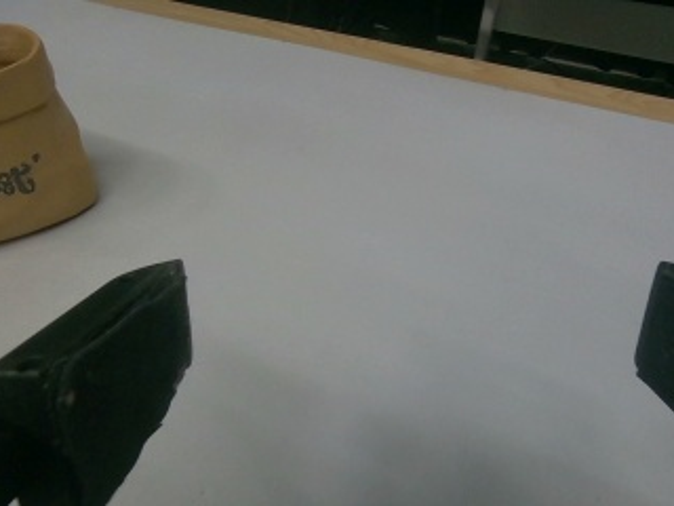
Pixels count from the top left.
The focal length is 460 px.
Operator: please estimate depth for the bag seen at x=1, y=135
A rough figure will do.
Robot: 20 centimetres.
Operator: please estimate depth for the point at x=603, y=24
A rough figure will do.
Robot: 140 centimetres.
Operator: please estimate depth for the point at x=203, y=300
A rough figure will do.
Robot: 20 centimetres.
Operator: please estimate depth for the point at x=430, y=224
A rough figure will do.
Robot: 24 centimetres.
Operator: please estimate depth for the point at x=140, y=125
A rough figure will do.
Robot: 31 centimetres.
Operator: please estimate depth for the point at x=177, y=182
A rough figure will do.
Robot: 26 centimetres.
